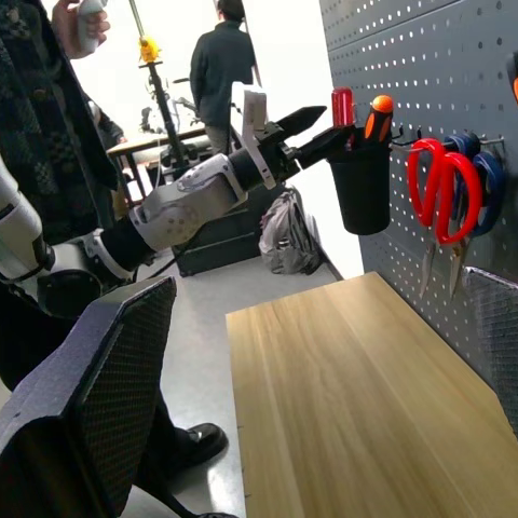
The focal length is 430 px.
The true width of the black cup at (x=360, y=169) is 5.8 cm.
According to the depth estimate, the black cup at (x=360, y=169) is 45.7 cm from the camera.
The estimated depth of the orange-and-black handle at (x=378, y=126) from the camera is 43.2 cm.
